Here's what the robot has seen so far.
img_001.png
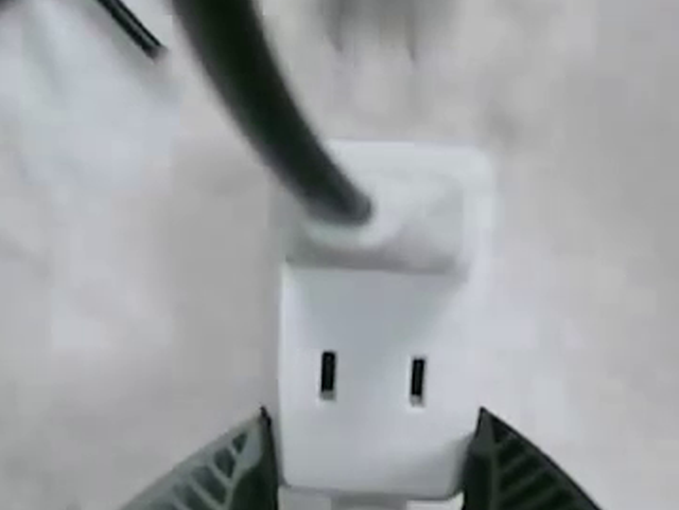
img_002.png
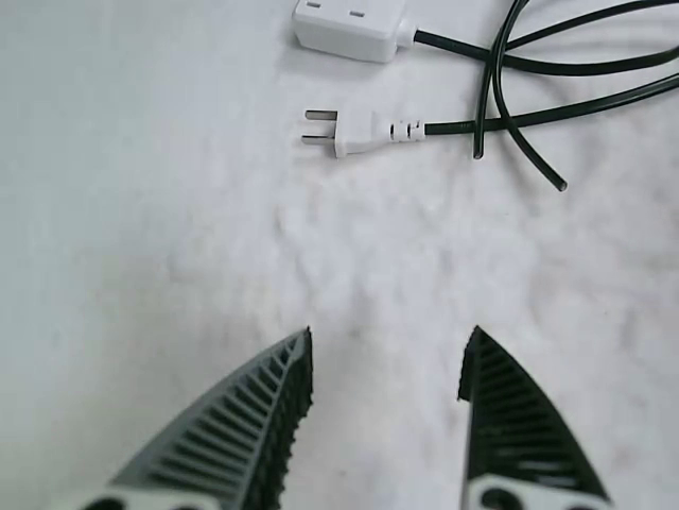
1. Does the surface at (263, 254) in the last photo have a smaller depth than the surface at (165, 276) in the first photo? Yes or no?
No
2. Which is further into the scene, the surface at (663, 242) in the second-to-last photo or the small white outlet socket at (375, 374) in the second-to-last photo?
The surface at (663, 242) in the second-to-last photo
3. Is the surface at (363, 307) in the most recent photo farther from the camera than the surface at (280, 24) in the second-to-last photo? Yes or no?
Yes
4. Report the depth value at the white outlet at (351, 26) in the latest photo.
0.212 m
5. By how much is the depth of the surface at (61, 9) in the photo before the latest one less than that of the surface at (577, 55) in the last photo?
0.043 m
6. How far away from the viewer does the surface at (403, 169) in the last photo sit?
0.204 m
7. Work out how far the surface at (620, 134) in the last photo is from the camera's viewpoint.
0.188 m
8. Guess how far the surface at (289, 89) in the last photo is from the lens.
0.232 m
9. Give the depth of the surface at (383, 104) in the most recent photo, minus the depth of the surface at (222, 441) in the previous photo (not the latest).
0.099 m
